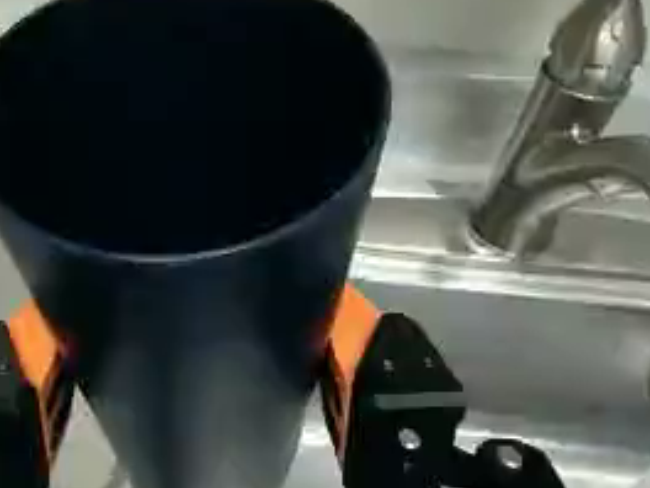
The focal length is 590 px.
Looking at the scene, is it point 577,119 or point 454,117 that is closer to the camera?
point 577,119

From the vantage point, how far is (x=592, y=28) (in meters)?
0.358

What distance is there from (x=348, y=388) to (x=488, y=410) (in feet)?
1.614

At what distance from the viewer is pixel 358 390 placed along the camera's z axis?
0.144 metres

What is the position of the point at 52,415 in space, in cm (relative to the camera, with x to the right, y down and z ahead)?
(-6.7, 4.3, 14.1)

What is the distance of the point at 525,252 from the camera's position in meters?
0.488

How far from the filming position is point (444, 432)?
0.450 feet

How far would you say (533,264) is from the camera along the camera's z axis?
491mm

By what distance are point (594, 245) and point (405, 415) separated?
418 mm

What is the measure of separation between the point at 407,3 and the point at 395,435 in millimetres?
398

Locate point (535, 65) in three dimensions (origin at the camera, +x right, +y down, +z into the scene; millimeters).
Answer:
(160, -141, 497)

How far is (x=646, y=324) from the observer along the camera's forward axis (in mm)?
507

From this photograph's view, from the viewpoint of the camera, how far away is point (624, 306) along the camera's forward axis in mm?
496

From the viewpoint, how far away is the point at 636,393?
579mm

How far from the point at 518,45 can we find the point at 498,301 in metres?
0.200
